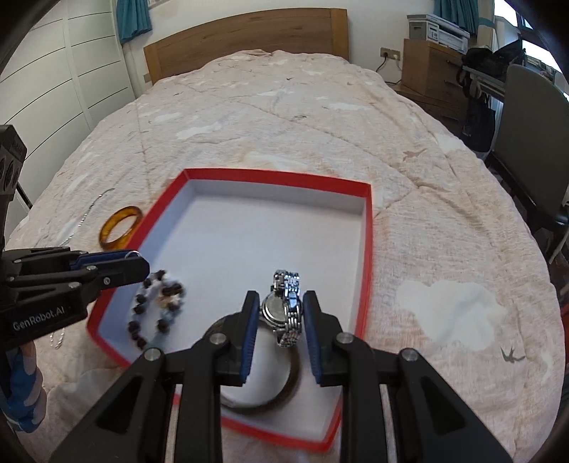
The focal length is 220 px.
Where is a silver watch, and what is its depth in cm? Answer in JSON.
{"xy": [286, 313], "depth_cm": 11.6}
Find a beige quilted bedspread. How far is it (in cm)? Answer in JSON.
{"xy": [320, 118], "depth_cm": 39.9}
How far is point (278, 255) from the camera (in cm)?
19.3
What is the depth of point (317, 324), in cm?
8.7
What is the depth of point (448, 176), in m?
0.236
